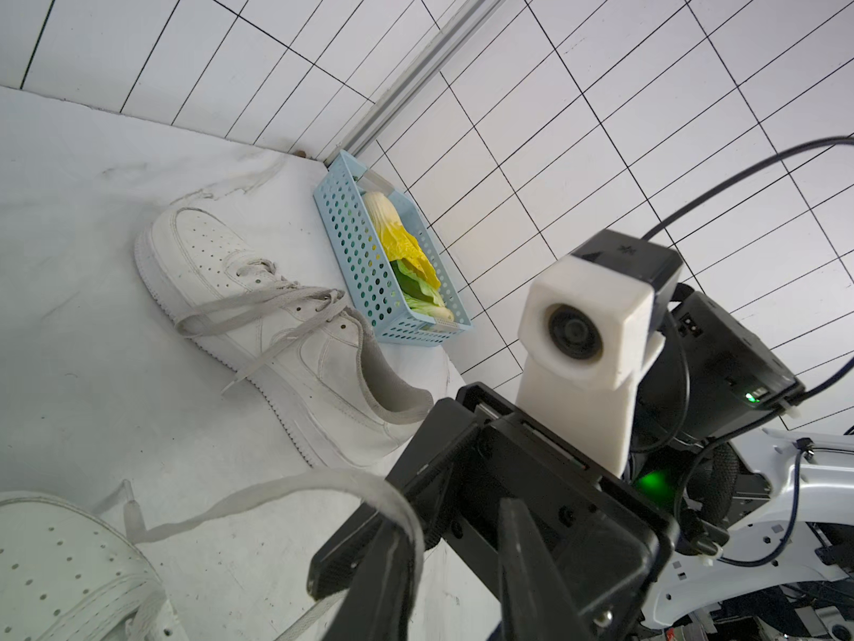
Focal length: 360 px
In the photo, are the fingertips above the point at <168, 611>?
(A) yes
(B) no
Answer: A
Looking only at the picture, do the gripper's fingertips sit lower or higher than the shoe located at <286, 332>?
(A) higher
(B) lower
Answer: B
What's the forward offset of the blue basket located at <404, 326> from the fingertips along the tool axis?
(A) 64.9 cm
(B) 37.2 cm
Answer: B
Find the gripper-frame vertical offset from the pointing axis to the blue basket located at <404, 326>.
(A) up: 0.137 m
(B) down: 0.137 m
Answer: B
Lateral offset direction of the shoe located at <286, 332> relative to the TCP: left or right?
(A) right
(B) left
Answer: B
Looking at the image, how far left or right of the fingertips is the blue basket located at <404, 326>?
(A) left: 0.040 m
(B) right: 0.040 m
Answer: A
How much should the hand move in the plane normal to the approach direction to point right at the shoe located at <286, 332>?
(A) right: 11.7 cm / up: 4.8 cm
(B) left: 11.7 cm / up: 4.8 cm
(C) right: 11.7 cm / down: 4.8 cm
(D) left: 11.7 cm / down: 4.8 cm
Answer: D
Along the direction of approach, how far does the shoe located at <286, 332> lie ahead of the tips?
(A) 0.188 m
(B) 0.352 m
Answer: A
